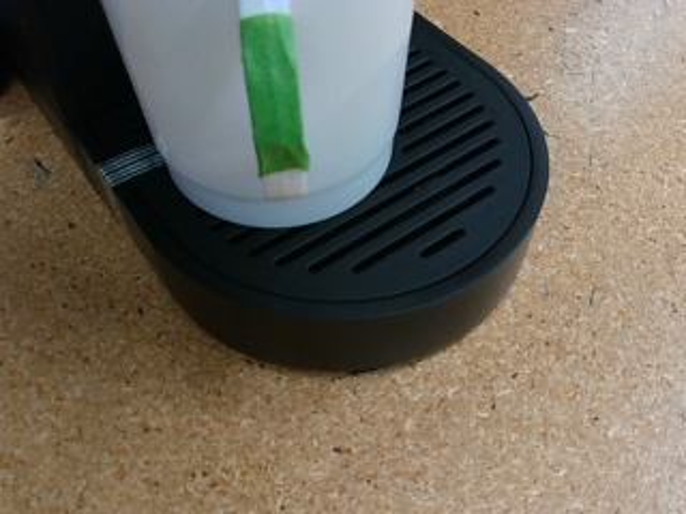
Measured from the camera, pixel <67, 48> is 17.4 centimetres away.
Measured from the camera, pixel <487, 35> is 26.9 centimetres away.
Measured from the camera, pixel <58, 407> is 17.0 centimetres away.
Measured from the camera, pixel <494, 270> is 16.4 centimetres away.
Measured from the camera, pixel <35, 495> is 15.7 centimetres away.
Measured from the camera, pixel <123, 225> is 19.7 centimetres away.
